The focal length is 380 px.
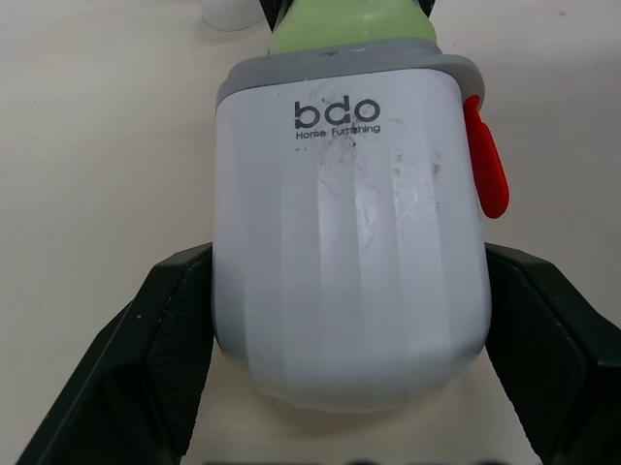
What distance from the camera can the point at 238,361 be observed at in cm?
7.7

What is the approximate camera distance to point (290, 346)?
0.070 meters

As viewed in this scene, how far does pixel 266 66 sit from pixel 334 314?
6.1 centimetres

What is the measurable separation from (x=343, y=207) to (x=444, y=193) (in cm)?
2.1

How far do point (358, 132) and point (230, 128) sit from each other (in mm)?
31

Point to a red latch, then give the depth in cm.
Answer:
[484,168], 9.2 cm

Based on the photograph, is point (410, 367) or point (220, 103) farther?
point (220, 103)

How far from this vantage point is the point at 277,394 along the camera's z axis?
75 millimetres

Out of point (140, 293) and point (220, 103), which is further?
point (220, 103)

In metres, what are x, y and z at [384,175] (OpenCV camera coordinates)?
(0.015, -0.012, 0.076)

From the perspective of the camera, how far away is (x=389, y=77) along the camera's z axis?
0.082 metres

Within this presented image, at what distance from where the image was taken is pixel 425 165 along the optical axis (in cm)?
7.7

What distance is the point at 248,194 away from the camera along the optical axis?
0.265 ft

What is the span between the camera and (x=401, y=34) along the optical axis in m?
0.102

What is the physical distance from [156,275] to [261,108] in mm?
43

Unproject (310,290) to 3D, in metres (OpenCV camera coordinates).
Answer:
(0.000, 0.010, 0.070)

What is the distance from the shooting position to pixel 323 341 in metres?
0.069
